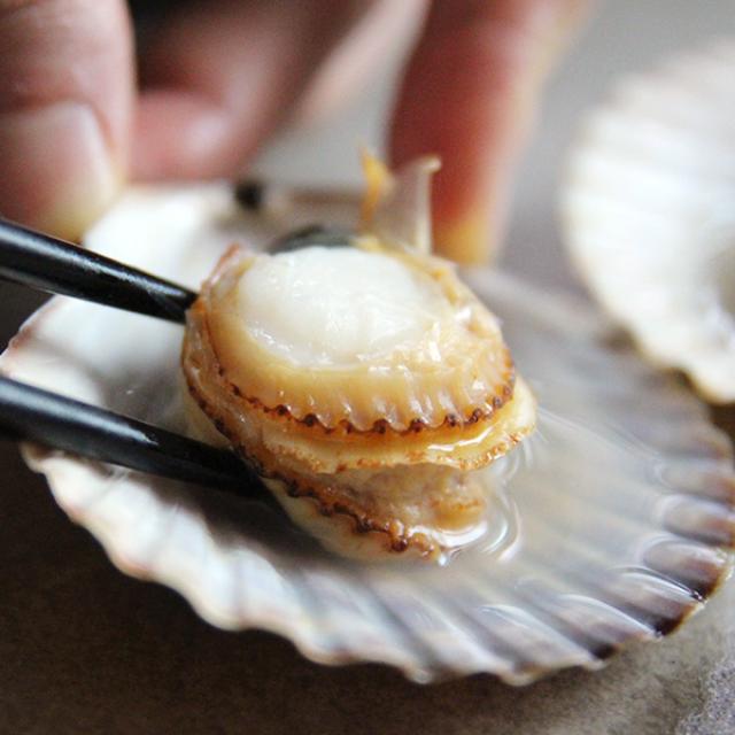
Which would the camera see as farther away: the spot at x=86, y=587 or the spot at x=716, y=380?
The spot at x=716, y=380.
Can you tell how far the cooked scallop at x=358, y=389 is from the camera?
6.5 in.
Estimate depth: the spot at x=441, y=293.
7.0 in.
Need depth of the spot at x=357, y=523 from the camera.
6.5 in.
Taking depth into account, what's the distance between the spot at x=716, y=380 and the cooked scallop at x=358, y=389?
2.6 in.
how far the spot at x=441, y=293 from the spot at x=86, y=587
2.0 in.
